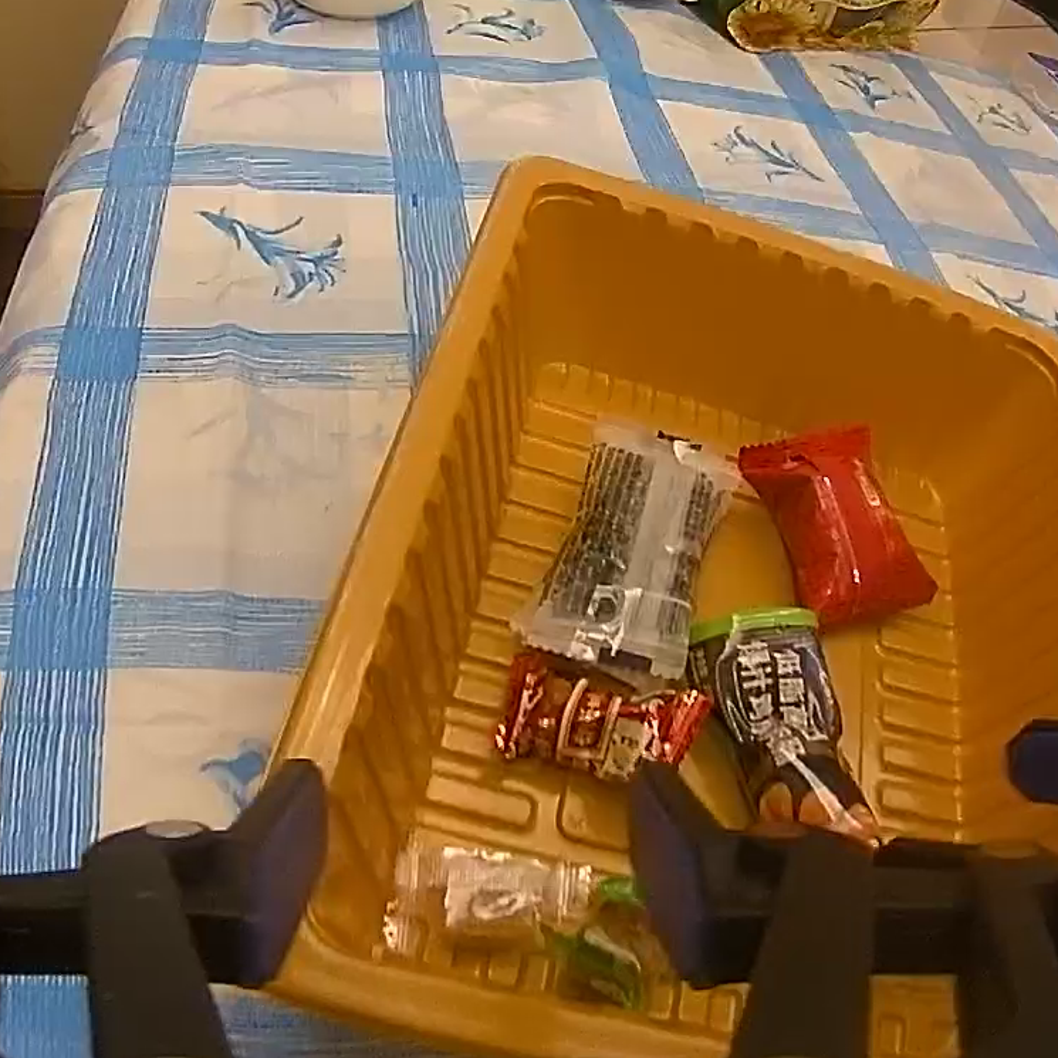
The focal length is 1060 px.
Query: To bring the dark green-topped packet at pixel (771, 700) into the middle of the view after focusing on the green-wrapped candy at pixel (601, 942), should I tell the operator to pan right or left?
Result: right
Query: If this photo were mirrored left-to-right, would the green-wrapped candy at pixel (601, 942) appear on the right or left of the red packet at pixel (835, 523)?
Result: right
